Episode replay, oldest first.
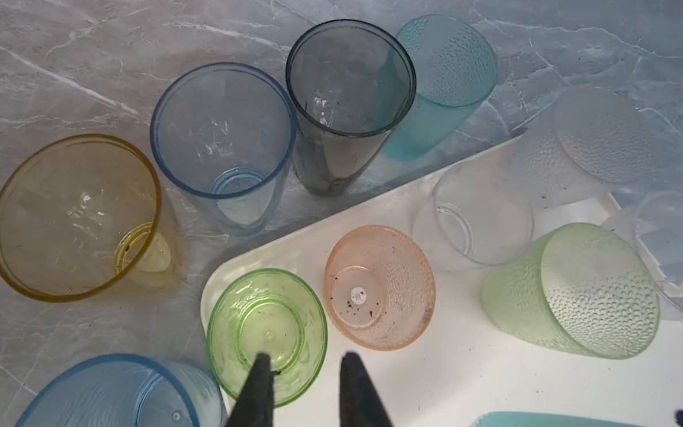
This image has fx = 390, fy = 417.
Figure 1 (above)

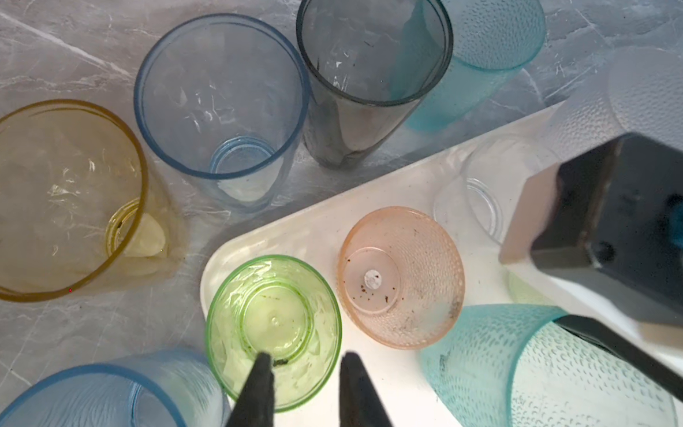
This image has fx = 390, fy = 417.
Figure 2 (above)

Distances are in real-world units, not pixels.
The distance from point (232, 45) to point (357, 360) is 16.7 centimeters.
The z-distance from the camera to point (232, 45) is 19.7 centimeters.
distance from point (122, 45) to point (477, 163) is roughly 32.7 centimeters
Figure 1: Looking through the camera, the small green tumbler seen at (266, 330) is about 31.8 centimeters away.
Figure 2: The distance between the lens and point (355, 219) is 31.6 centimeters.
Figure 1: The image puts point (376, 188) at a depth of 37.3 centimeters.
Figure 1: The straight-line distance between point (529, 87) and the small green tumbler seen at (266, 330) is 36.1 centimeters.
